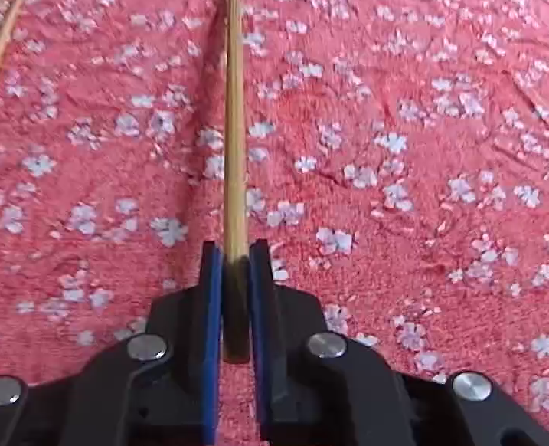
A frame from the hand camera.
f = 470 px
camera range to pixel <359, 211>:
6.4 inches
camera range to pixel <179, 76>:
7.8 inches
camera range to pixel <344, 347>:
3.3 inches
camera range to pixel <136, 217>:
6.1 inches
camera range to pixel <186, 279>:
5.6 inches
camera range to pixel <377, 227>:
6.2 inches
